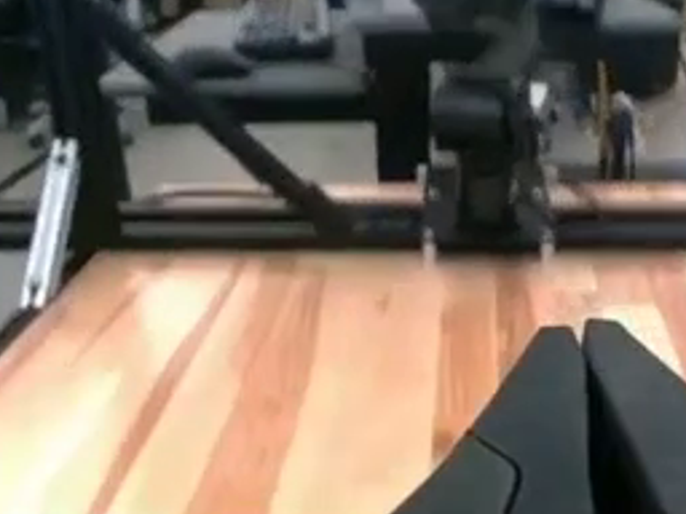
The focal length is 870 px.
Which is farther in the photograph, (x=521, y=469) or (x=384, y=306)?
(x=384, y=306)

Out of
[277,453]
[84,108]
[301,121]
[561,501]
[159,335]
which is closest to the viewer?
[561,501]

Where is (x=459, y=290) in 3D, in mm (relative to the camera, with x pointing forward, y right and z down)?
(735, 101, 28)

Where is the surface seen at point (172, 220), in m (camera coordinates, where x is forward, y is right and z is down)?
(0.870, -0.159, -0.036)

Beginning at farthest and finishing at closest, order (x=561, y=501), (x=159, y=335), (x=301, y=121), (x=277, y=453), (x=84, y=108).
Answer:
(x=301, y=121) → (x=84, y=108) → (x=159, y=335) → (x=277, y=453) → (x=561, y=501)

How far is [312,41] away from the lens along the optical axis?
1269mm

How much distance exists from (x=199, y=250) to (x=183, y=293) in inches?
3.58

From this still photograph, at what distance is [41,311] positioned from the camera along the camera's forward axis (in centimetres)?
75.3

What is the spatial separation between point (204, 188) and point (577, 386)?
2.869 feet

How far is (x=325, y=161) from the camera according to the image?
116.9cm

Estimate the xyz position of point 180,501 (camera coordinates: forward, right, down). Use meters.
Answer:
(0.518, -0.089, 0.138)

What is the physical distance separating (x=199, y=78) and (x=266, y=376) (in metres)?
0.66

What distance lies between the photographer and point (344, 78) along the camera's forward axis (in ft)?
3.87

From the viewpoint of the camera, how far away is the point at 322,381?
620 millimetres

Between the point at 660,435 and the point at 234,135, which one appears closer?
the point at 660,435

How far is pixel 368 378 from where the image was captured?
619mm

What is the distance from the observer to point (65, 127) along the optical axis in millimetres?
803

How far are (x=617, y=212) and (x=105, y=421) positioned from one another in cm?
50.6

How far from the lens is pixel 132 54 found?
0.77 meters

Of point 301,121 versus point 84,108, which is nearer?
point 84,108

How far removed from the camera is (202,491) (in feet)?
1.72

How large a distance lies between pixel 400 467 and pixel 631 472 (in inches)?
18.36

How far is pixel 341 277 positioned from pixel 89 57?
0.29m
